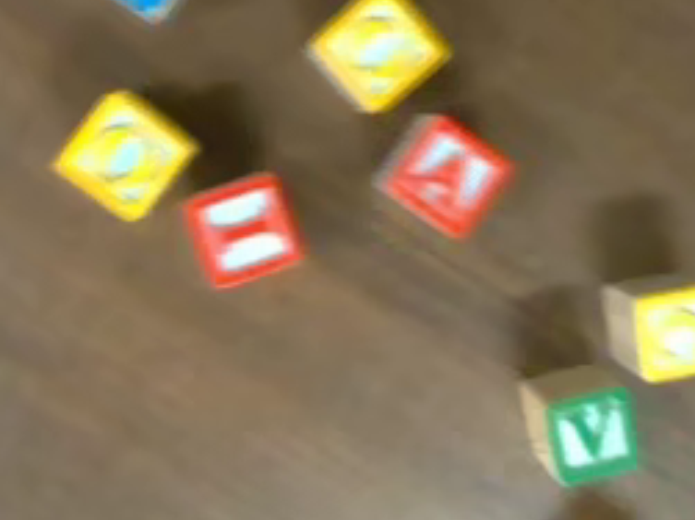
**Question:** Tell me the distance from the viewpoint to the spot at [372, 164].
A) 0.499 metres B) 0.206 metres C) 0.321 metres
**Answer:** C

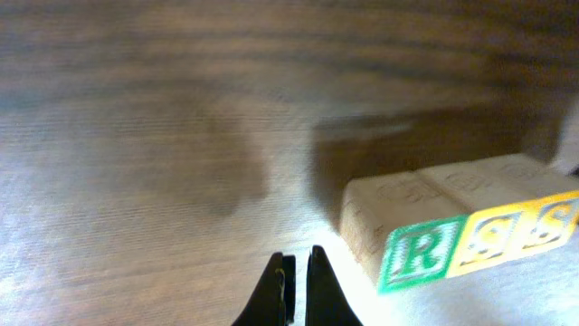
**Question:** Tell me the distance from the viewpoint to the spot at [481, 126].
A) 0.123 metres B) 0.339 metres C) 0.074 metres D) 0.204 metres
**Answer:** A

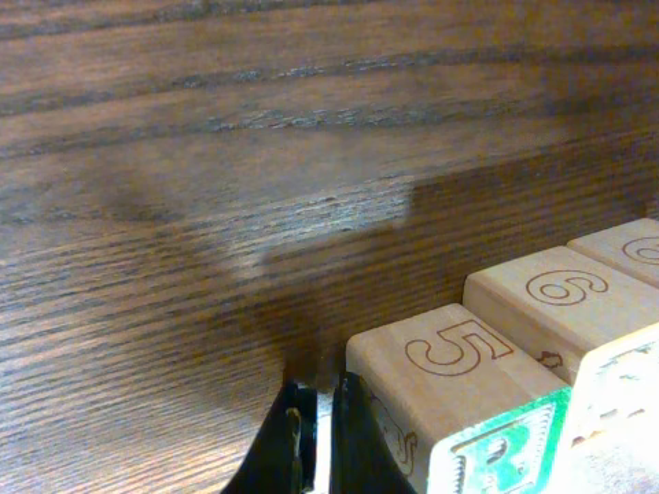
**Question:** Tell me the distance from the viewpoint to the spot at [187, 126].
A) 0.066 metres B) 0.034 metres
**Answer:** A

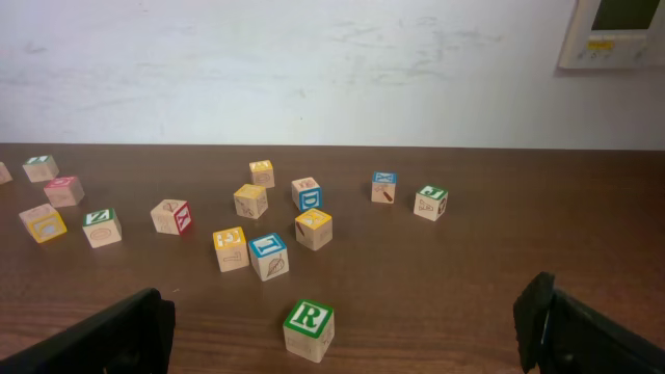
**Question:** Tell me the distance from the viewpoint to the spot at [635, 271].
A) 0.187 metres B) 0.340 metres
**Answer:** B

